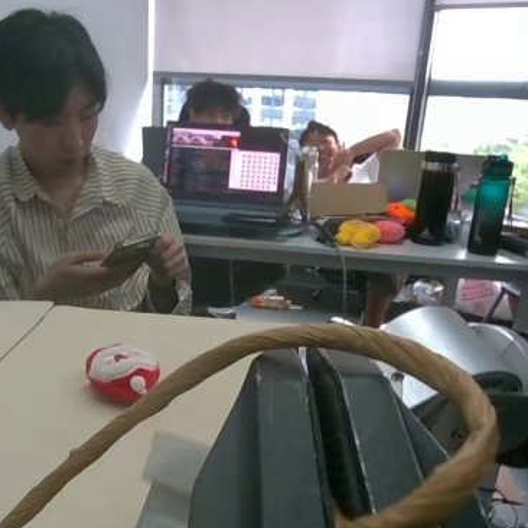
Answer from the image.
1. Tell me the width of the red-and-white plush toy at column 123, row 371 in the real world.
Roughly 6.8 cm.
